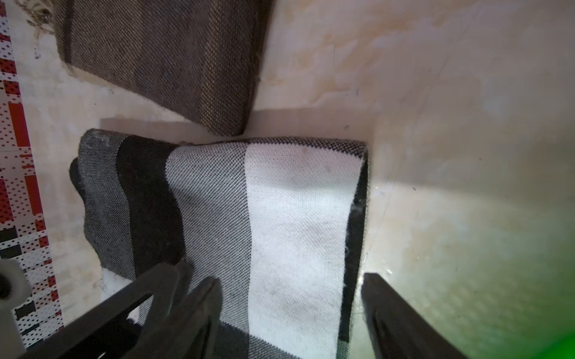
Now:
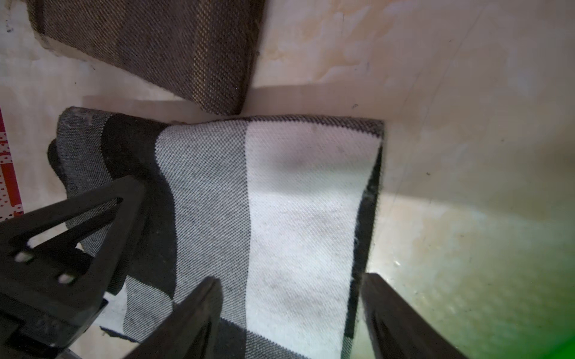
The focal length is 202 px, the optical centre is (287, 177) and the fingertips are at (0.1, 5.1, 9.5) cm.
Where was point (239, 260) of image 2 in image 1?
[241, 269]
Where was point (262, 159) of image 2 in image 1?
[260, 177]
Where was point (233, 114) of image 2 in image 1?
[236, 135]
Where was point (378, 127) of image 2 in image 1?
[360, 149]
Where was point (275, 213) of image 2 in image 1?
[272, 224]
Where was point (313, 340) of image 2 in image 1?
[310, 344]
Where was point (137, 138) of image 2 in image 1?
[149, 157]
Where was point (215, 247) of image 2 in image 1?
[219, 257]
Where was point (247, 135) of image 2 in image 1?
[246, 156]
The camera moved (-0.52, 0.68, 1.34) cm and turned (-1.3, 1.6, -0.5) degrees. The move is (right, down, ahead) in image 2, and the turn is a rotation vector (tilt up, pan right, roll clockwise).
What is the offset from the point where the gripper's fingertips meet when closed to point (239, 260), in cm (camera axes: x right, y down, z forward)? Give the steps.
Same point in image 1: (241, 269)
Lens distortion: small
Corrected for the turn = (241, 269) rotated by (1.3, -1.6, 0.5) degrees = (235, 264)
Shift in x = 235 - 239 = -4 px, too small to triangulate
Depth ≈ 15.4 cm
Right of the camera ≈ -3.6 cm
Down from the camera ≈ 5.9 cm
From the fingertips = (right, down, depth) - fingertips = (-3.6, 5.9, 15.4) - (0.1, 5.1, 9.5) = (-3.7, 0.8, 5.9) cm
Between the fingers? no
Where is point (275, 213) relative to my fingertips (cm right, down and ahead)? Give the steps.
Same point in image 1: (272, 224)
Lens distortion: small
Corrected for the turn = (272, 224) rotated by (1.3, -1.6, 0.5) degrees = (266, 219)
Shift in x = 266 - 275 = -9 px, too small to triangulate
Depth ≈ 13.6 cm
Right of the camera ≈ -0.8 cm
Down from the camera ≈ 2.2 cm
From the fingertips = (right, down, depth) - fingertips = (-0.8, 2.2, 13.6) - (0.1, 5.1, 9.5) = (-0.9, -2.9, 4.1) cm
Between the fingers? no
